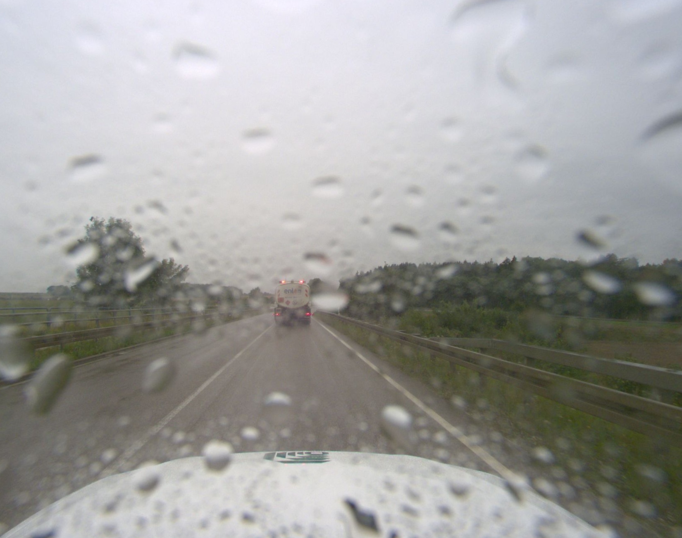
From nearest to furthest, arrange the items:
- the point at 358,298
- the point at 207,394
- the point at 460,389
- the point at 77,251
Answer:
the point at 207,394 → the point at 460,389 → the point at 77,251 → the point at 358,298

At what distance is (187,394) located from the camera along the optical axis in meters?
6.25

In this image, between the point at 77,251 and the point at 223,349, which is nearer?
the point at 223,349

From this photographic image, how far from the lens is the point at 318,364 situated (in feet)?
31.8

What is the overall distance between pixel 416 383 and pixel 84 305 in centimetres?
2566

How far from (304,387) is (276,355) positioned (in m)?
19.3

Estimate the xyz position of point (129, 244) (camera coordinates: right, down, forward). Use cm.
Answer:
(-1464, -171, 2625)

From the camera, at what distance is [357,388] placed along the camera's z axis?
697cm

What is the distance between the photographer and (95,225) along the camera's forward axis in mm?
24810

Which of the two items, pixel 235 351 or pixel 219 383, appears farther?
pixel 235 351

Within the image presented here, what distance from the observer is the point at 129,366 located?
29.7 feet

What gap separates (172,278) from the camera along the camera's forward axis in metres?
36.7

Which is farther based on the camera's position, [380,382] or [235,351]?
[235,351]

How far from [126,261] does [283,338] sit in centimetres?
1176

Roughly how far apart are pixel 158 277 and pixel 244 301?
48.5ft

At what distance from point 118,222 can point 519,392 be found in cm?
2754

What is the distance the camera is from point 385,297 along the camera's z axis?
112ft

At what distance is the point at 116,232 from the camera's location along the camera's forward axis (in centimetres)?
2612

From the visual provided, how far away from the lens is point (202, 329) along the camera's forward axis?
2313 centimetres

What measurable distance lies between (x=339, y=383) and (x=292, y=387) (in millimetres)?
943

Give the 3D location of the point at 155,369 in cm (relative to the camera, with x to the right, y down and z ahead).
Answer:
(-429, 229, 866)

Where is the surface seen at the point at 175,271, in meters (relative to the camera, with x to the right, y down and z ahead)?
(-15.90, 0.15, 36.78)

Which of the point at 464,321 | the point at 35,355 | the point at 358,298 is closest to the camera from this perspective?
the point at 35,355
